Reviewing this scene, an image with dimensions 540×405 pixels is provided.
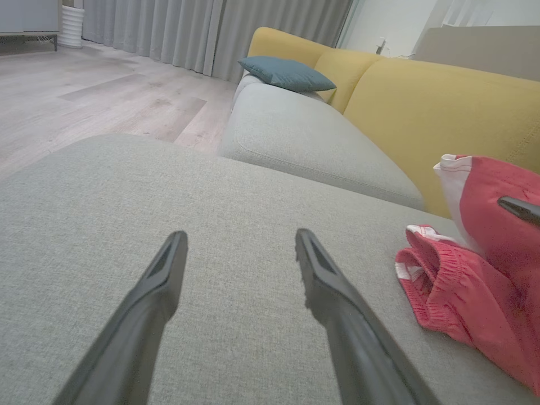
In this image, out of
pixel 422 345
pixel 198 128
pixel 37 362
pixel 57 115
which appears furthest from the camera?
pixel 198 128

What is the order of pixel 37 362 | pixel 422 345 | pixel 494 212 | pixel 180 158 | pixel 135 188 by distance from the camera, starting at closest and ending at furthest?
pixel 37 362 → pixel 422 345 → pixel 494 212 → pixel 135 188 → pixel 180 158

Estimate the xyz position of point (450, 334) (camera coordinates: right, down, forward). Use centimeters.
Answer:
(16.4, 12.0, 25.7)

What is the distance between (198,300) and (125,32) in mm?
4149

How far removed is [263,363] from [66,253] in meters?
0.182

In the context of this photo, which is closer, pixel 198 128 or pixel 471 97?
pixel 471 97

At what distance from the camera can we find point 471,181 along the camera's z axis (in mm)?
297

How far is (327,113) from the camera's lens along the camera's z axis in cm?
127.0

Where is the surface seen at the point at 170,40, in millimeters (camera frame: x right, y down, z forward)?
(-1239, -2018, 3353)

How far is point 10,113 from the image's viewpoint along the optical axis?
1.116 meters

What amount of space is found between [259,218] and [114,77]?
241.7 centimetres

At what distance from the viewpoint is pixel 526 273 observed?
0.842 feet

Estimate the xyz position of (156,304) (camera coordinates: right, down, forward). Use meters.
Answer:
(-0.030, 0.027, 0.069)

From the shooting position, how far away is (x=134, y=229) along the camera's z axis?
0.840 feet

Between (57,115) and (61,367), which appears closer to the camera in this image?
(61,367)

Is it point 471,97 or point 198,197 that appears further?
point 471,97

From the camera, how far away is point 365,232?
0.382m

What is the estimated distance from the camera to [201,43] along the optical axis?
338.6 centimetres

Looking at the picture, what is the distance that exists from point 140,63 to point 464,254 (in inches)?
137.67

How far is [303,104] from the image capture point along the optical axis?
1260mm

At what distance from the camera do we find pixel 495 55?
1162 mm

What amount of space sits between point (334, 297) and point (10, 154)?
1.245 metres

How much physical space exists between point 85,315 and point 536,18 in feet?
6.522
